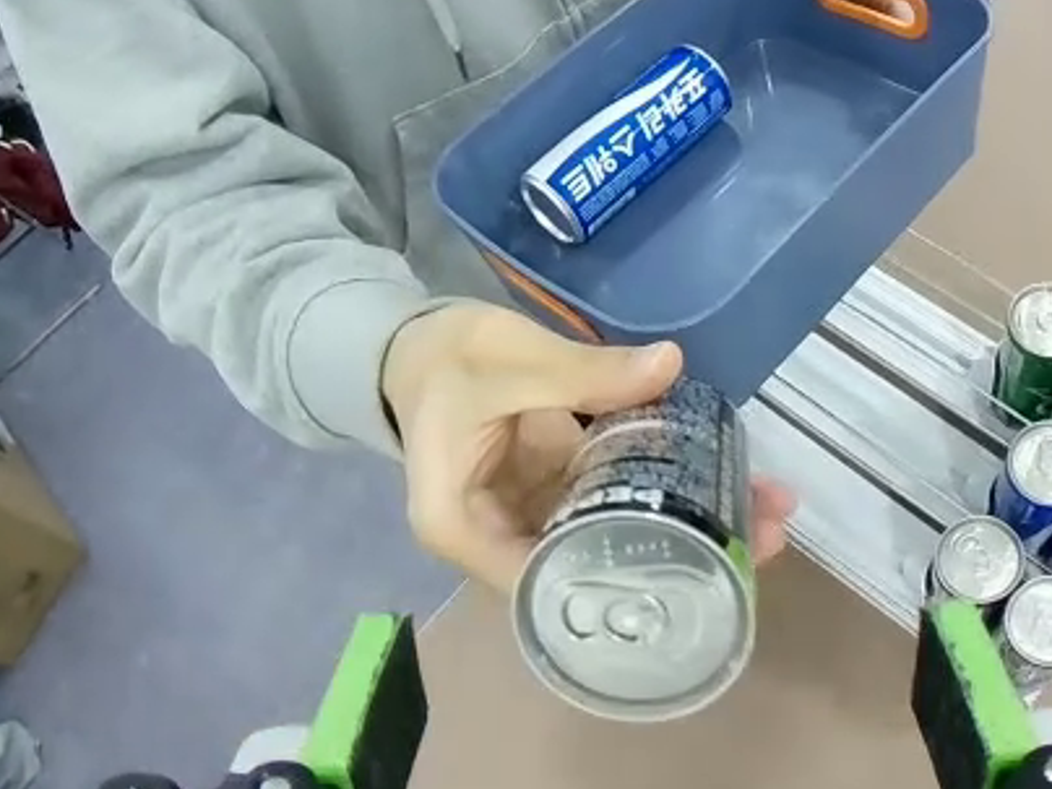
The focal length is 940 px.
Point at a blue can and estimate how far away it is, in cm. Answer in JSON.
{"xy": [652, 123], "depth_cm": 53.2}
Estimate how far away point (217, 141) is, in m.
0.432
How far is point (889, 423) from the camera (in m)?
0.675
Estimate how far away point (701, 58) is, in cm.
54.1
